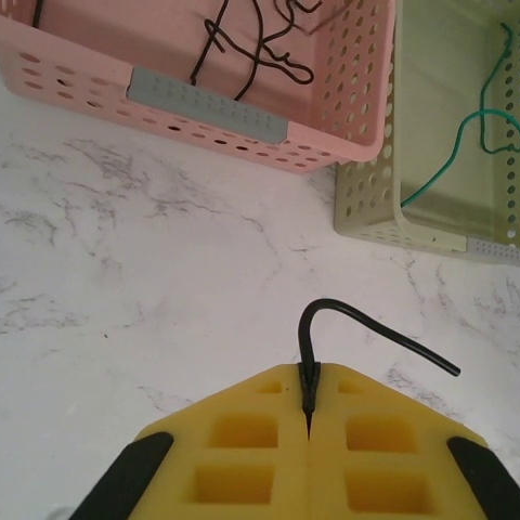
**Stitching this image onto the left end of a panorama, would the pink basket at (99, 42) sit nearer the stitch line than the far edge?**
No

**Which border of the frame, right or left, lies furthest from the grey strip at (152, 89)?**
Right

**Rotating the image by a half turn, which half holds the grey strip, right or left?**
Right

**Hooking the pink basket at (99, 42) and towing it leftward across the picture would take it which way, toward the centre or away from the centre?**
Away from the centre

